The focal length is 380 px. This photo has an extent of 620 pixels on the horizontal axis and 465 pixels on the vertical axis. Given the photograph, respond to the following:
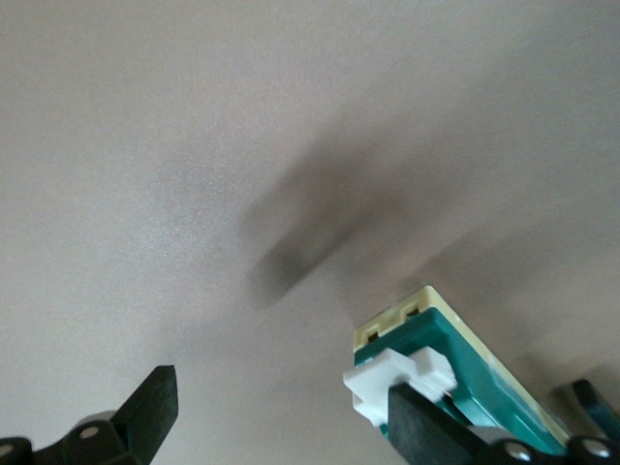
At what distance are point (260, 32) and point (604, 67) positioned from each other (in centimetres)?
11.7

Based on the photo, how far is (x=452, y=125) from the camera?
0.137 m

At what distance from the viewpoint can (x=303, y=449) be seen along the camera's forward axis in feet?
0.729

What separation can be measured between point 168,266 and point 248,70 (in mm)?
100

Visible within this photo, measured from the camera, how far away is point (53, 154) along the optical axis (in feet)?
0.546

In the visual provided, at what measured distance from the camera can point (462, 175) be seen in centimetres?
14.4

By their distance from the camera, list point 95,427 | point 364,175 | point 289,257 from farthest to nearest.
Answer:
point 289,257 → point 364,175 → point 95,427

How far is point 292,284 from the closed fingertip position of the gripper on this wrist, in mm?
38

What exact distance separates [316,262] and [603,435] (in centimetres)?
16.6

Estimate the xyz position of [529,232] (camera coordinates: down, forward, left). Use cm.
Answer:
(0.0, 14.9, -8.7)

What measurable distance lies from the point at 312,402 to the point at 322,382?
17mm

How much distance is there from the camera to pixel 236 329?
192 mm

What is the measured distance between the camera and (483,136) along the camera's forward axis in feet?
0.449

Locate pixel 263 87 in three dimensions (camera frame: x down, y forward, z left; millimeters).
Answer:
(-55, 141, 19)

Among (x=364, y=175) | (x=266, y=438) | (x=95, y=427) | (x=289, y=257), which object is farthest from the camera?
(x=266, y=438)

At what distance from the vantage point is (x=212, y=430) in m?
0.228

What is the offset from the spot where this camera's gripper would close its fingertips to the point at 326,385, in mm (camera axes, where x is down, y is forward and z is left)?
(20, 35, -19)

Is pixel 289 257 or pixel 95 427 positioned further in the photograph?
pixel 289 257

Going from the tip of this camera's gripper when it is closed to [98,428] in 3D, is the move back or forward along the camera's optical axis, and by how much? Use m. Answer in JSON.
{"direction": "back", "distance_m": 0.059}

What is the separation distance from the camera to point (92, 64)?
14.7 centimetres

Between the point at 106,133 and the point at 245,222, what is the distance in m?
0.070

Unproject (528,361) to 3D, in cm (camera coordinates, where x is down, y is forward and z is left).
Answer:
(6.0, 17.4, -10.1)

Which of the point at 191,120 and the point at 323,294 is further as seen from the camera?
the point at 323,294

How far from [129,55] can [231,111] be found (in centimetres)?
4.4

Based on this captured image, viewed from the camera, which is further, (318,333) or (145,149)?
(318,333)

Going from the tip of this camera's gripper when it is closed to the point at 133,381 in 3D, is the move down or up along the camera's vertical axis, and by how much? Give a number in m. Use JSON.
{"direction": "down", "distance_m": 0.027}

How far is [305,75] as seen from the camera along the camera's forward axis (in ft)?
0.451
